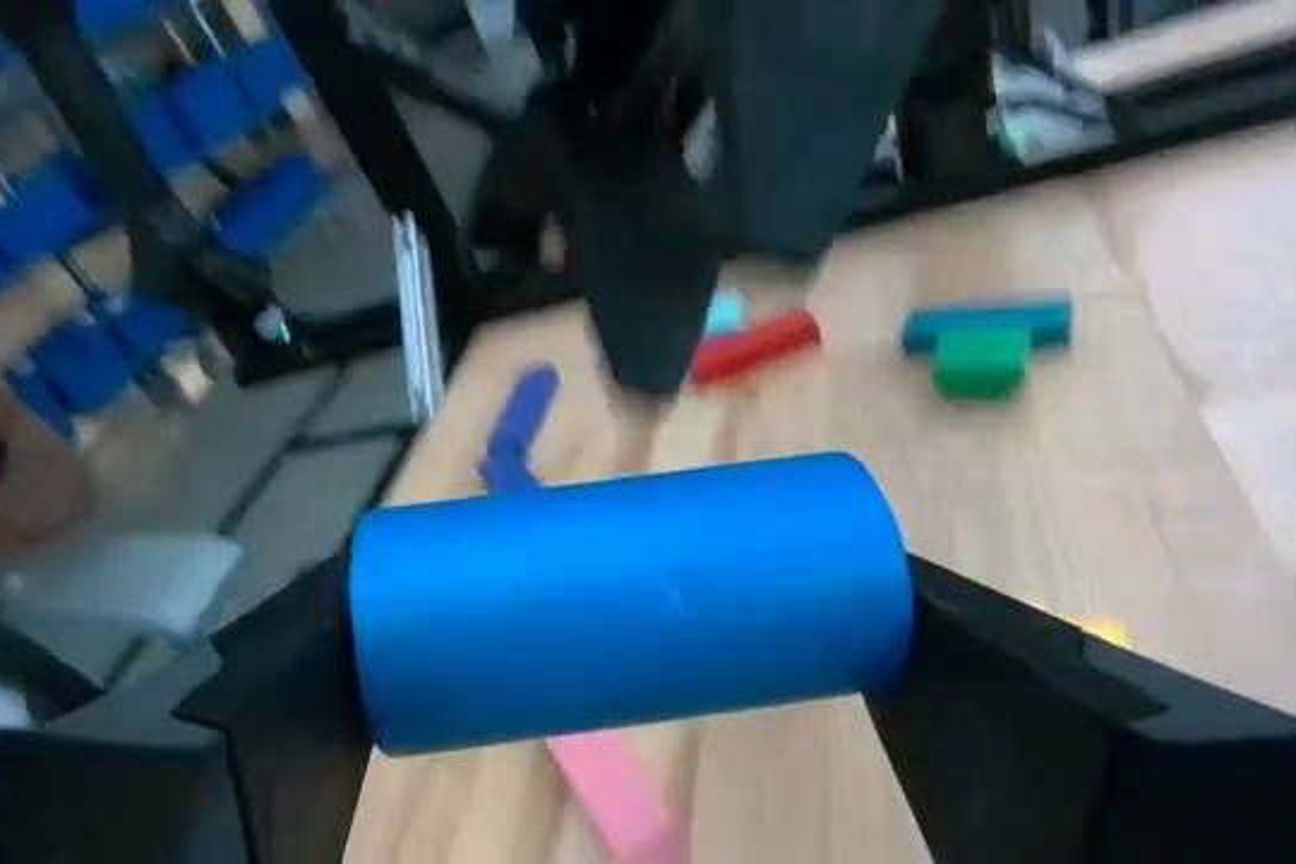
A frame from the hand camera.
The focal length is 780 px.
The true length of the small blue cylinder at [697, 591], not its pixel size, is 59 millimeters.
Looking through the camera, the small blue cylinder at [697, 591] is about 81 millimeters away.
From the image, the width of the small blue cylinder at [697, 591] is estimated at 27 millimeters.
